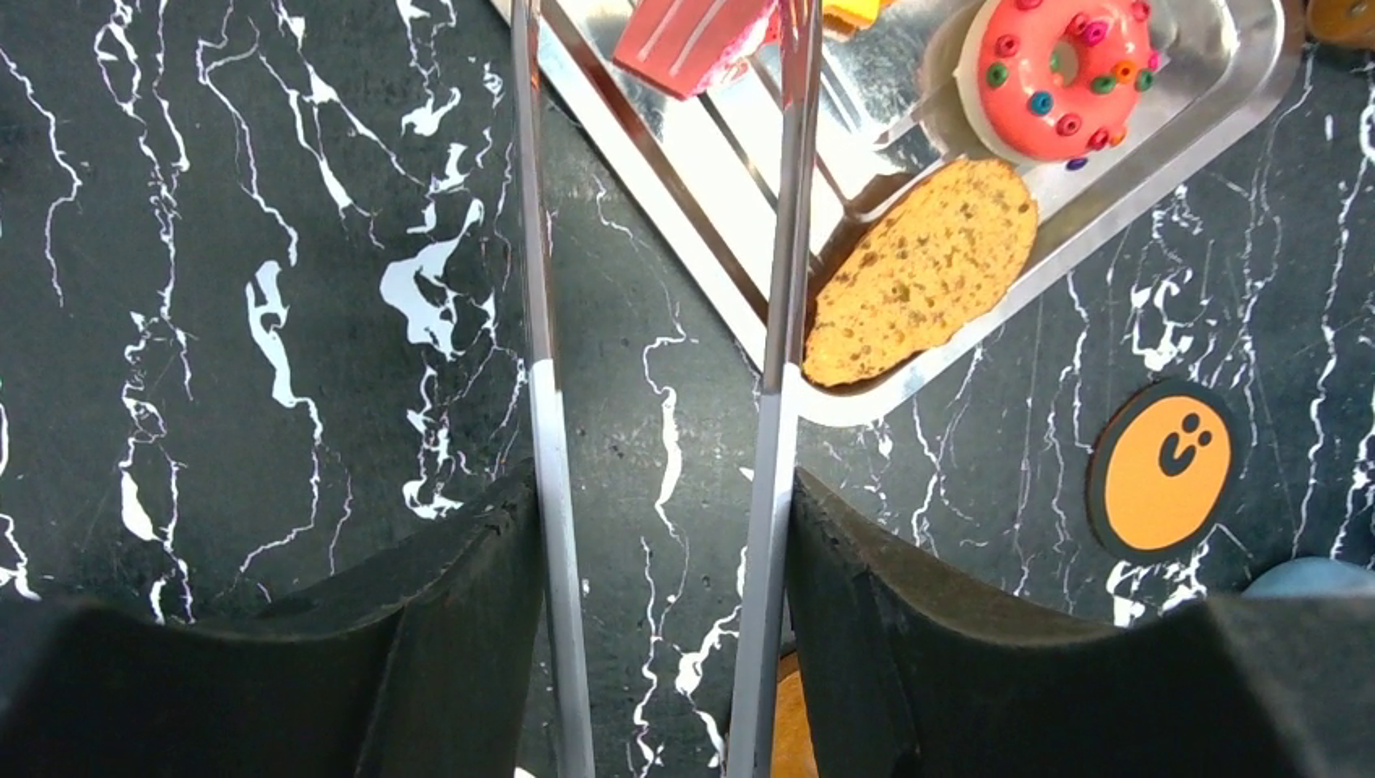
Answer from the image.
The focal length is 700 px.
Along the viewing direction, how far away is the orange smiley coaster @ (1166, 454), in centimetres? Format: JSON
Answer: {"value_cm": 32.2}
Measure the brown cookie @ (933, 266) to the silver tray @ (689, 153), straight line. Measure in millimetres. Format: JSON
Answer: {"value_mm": 99}
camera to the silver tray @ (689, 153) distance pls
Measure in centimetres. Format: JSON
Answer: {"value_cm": 25.6}
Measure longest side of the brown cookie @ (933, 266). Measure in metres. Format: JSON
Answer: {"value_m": 0.103}
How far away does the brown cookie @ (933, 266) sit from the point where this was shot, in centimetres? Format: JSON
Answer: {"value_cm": 25.9}
